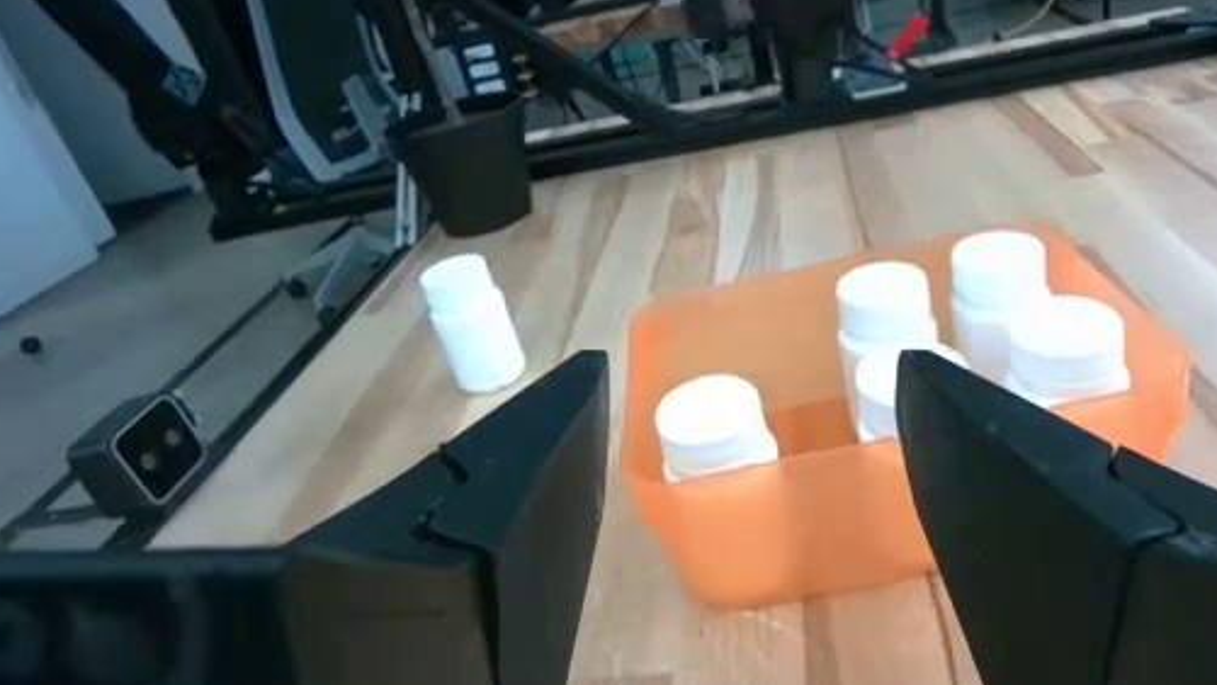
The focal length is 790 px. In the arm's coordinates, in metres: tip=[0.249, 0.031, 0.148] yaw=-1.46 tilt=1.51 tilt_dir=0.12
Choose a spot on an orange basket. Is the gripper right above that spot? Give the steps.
Orange basket: pixel (783, 530)
Going straight down, the gripper lands: below the image
Offset right in the image ≈ -0.014 m
Offset up in the image ≈ 0.105 m
Image right, in the arm's axes = (cos(yaw), sin(yaw)) = (cos(-1.46), sin(-1.46)) = (0.111, -0.994)
Image up, in the arm's axes = (-sin(yaw), cos(yaw)) = (0.994, 0.111)
Move = offset right × image right + offset up × image up = -0.014 × (0.111, -0.994) + 0.105 × (0.994, 0.111) = (0.103, 0.026) m
Goal = tip + move = (0.249, 0.031) + (0.103, 0.026) = (0.352, 0.057) m
Distance to move = √(0.103² + 0.026²) = 0.106 m
Lined up (within 0.02 m)? 0.106 ≥ 0.02, so no
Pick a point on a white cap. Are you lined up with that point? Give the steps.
White cap: pixel (994, 258)
Going straight down, the gripper lands: below the image
Offset right in the image ≈ 0.077 m
Offset up in the image ≈ 0.161 m
Image right, in the arm's axes = (cos(yaw), sin(yaw)) = (cos(-1.46), sin(-1.46)) = (0.111, -0.994)
Image up, in the arm's axes = (-sin(yaw), cos(yaw)) = (0.994, 0.111)
Move = offset right × image right + offset up × image up = 0.077 × (0.111, -0.994) + 0.161 × (0.994, 0.111) = (0.169, -0.059) m
Goal = tip + move = (0.249, 0.031) + (0.169, -0.059) = (0.418, -0.028) m
Distance to move = √(0.169² + (-0.059)²) = 0.179 m
Lined up (within 0.02 m)? 0.179 ≥ 0.02, so no
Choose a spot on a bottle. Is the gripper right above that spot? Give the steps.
Bottle: pixel (470, 314)
Going straight down, the gripper lands: below the image
Offset right in the image ≈ -0.165 m
Offset up in the image ≈ 0.287 m
Image right, in the arm's axes = (cos(yaw), sin(yaw)) = (cos(-1.46), sin(-1.46)) = (0.111, -0.994)
Image up, in the arm's axes = (-sin(yaw), cos(yaw)) = (0.994, 0.111)
Move = offset right × image right + offset up × image up = -0.165 × (0.111, -0.994) + 0.287 × (0.994, 0.111) = (0.267, 0.196) m
Goal = tip + move = (0.249, 0.031) + (0.267, 0.196) = (0.516, 0.227) m
Distance to move = √(0.267² + 0.196²) = 0.331 m
Lined up (within 0.02 m)? 0.331 ≥ 0.02, so no
